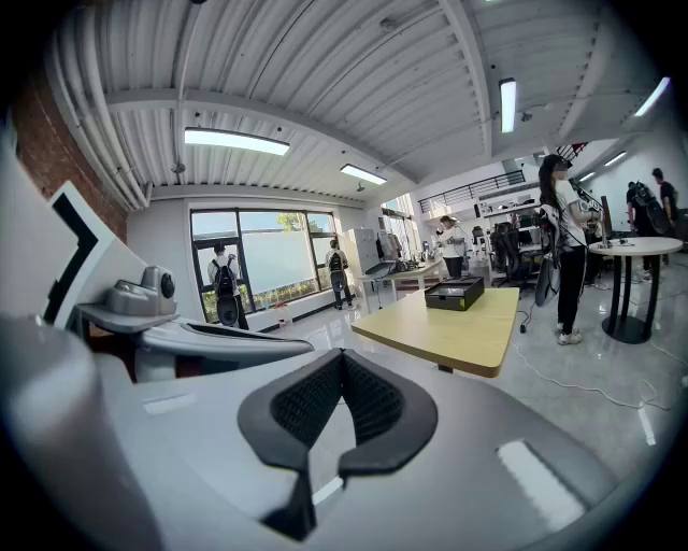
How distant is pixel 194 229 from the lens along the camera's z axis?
192.99 inches

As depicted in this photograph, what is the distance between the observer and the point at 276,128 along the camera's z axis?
325.2 centimetres

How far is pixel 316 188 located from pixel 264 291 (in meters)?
5.234

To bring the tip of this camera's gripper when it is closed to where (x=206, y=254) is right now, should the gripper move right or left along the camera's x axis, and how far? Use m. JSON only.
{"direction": "left", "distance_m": 5.274}

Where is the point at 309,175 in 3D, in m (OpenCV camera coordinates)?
(-1.401, -3.796, 6.038)

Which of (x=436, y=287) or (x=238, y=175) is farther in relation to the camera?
(x=238, y=175)

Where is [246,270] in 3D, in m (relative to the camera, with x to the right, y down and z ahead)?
(-3.976, 0.039, 6.151)

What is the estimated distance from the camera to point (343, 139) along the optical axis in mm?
4004

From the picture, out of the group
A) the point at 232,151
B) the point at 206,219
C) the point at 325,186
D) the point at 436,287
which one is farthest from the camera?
the point at 325,186

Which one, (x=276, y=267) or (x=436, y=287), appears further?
(x=276, y=267)

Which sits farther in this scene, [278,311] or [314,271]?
[314,271]

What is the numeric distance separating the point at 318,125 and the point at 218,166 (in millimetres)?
3361

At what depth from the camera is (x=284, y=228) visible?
7413 mm

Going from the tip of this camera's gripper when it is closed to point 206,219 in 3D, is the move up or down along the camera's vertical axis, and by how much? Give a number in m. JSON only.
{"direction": "up", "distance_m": 2.063}

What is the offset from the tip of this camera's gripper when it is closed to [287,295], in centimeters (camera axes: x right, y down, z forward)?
(-257.2, 112.8, 714.9)

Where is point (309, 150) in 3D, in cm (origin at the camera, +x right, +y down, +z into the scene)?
(-109.9, -380.0, 447.6)

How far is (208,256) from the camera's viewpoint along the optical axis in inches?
206.85

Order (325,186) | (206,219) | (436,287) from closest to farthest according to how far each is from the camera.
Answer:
(436,287) → (206,219) → (325,186)

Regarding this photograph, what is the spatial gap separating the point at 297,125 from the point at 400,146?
3.743m

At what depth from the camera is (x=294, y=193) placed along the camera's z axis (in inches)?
271.33

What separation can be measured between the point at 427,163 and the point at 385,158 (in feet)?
7.215

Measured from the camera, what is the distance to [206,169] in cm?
381.3

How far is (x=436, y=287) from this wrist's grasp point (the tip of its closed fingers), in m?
1.765

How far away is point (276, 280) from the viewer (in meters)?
6.989

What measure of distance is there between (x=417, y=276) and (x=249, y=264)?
624.7 centimetres

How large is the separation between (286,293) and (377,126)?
722.7 cm

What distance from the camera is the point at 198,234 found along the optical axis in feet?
16.457
